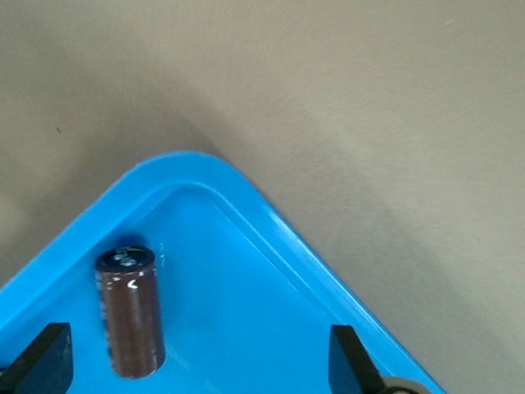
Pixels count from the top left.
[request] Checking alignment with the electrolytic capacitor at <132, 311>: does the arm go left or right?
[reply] For the electrolytic capacitor at <132, 311>, it's left.
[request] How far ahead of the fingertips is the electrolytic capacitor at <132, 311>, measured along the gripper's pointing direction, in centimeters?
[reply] Roughly 3.9 cm.
